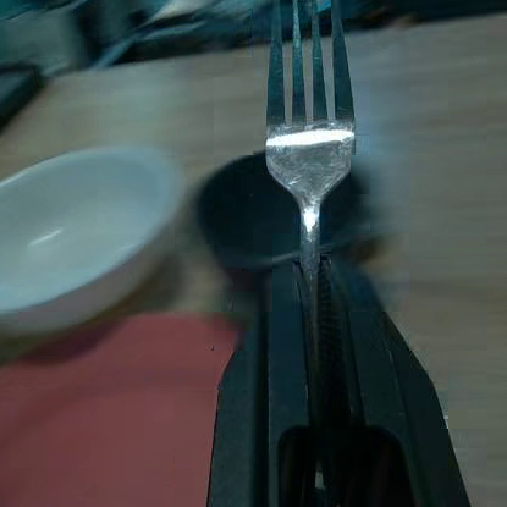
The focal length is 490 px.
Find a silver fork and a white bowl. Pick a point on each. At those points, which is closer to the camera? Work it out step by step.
Silver fork: pixel (308, 153), depth ~ 12.5 cm
White bowl: pixel (45, 249), depth ~ 32.9 cm
Comparison: 12.5 < 32.9
Closer to the camera: silver fork
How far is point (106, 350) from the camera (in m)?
0.241
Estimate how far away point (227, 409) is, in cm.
6.9
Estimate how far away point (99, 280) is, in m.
0.244
